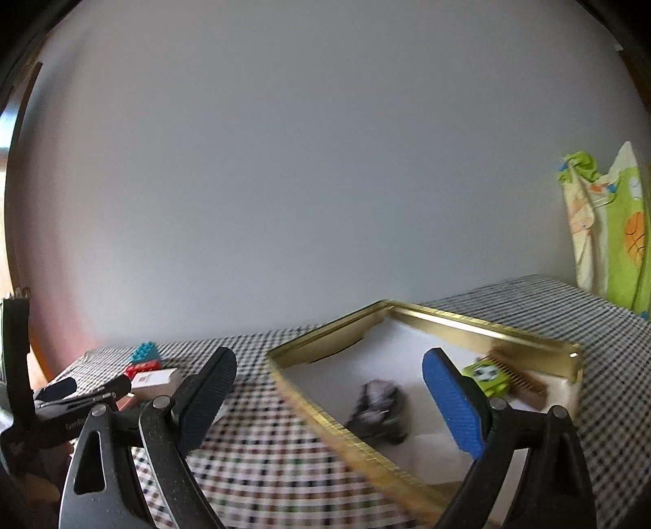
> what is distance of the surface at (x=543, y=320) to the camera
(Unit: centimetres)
about 33.4 centimetres
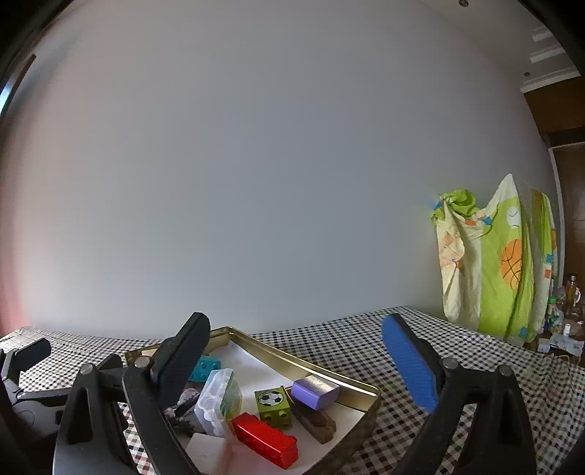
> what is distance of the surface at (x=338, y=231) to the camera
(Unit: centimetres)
about 55.1 centimetres
